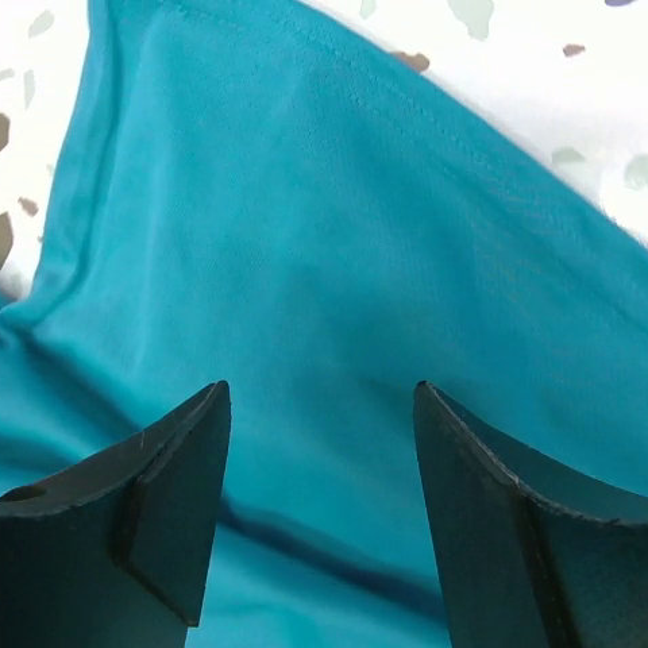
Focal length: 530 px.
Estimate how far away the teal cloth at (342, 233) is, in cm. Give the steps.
True size ≈ 16.6 cm
Edge pixels: (286, 530), (377, 50)
Size in the image = √((377 - 286)² + (530 - 50)²) = 489 px
Distance = focal length · true size / size in the image = 530 · 16.6 / 489 = 18.0 cm
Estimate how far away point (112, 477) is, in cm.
8.2
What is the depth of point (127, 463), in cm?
8.8
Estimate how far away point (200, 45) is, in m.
0.178
